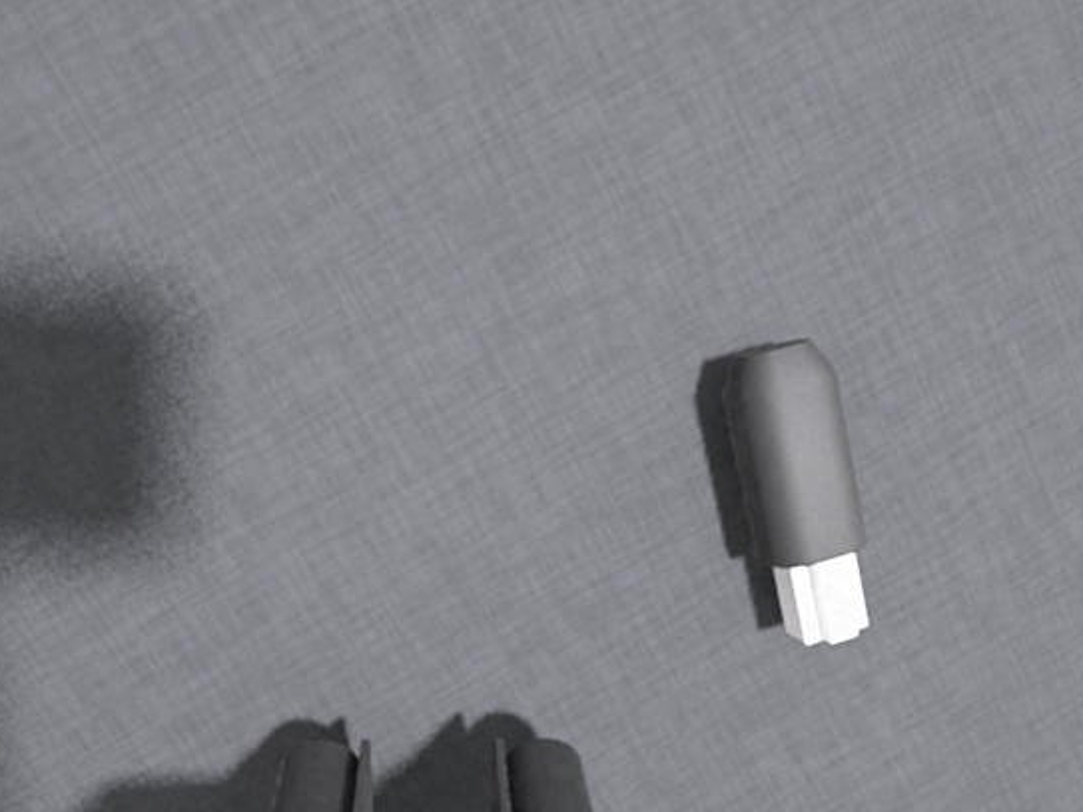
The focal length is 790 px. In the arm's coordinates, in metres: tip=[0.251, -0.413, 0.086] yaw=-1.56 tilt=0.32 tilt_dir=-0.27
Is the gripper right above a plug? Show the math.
Plug: pixel (798, 483)
Going straight down, the gripper lands at: (427, 757)
Error right in the image ≈ 0.061 m
Error up in the image ≈ 0.051 m
Image right, in the arm's axes = (cos(yaw), sin(yaw)) = (cos(-1.56), sin(-1.56)) = (0.011, -1.000)
Image up, in the arm's axes = (-sin(yaw), cos(yaw)) = (1.000, 0.011)
Move = error right * image right + error up * image up = 0.061 * (0.011, -1.000) + 0.051 * (1.000, 0.011) = (0.052, -0.060) m
Goal = tip + move = (0.251, -0.413) + (0.052, -0.060) = (0.303, -0.473) m
Distance to move = sqrt(0.052^2 + (-0.060)^2) = 0.079 m
Lined up (within 0.02 m)? 0.079 >= 0.02, so no
